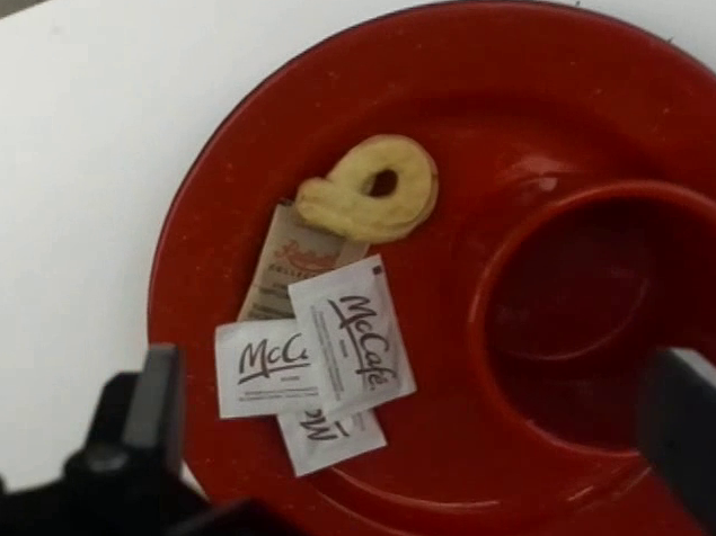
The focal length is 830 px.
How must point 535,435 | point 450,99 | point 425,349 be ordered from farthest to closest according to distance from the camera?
point 425,349, point 450,99, point 535,435

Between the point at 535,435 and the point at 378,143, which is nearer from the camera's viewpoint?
the point at 535,435

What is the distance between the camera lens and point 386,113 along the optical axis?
325 mm

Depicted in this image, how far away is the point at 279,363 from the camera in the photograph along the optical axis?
0.344 meters

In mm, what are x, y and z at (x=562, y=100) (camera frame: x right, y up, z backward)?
(74, 62, -320)

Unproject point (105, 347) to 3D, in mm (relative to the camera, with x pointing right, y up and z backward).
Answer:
(-114, -36, -362)

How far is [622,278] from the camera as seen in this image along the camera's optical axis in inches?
13.20

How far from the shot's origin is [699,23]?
0.332 meters

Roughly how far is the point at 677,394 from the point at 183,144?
0.784 ft

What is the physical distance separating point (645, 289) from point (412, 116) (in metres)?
0.111

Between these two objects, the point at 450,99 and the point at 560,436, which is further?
the point at 450,99

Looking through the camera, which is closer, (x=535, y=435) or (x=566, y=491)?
(x=535, y=435)

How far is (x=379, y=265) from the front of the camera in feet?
1.135

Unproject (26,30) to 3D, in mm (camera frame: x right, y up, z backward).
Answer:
(-136, 98, -329)

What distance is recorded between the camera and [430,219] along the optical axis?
34.2cm

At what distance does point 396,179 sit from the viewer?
0.332 m

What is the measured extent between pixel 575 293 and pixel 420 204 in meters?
0.070

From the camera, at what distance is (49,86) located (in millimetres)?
334

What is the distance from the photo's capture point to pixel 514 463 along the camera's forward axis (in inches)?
13.98

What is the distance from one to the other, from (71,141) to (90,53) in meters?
0.037

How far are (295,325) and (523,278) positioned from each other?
93 millimetres

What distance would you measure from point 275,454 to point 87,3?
0.204m

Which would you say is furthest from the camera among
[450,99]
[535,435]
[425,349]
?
[425,349]
